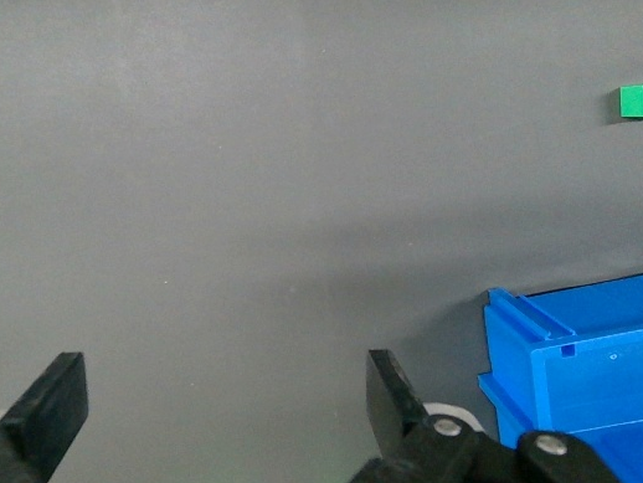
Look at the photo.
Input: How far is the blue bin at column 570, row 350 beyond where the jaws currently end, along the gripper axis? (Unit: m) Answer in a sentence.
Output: In the gripper's forward direction, the gap from the tips to the blue bin at column 570, row 350 measures 0.29 m.
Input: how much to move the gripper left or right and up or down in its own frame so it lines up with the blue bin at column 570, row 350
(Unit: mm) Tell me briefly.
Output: You'd move 309 mm right and 106 mm down.
